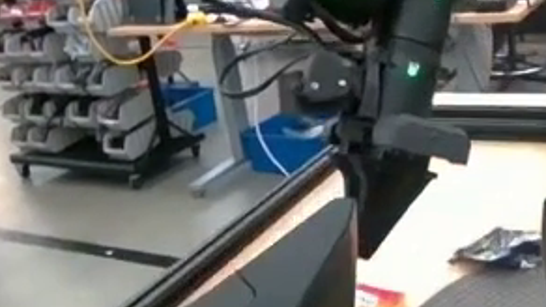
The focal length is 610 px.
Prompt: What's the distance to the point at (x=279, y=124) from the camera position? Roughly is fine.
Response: It's roughly 3.1 meters from the lens.

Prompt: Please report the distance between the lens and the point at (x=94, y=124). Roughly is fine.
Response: That's 3.1 meters.

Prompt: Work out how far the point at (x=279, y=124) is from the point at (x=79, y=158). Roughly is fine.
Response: Roughly 1.0 meters.

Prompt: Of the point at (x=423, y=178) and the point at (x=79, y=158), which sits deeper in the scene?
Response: The more distant is the point at (x=79, y=158).

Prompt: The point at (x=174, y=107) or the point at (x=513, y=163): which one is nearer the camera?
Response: The nearer one is the point at (x=513, y=163).

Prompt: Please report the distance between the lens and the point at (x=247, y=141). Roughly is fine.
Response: Its depth is about 3.0 meters.

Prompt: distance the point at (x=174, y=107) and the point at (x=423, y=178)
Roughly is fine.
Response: They're about 3.0 meters apart.

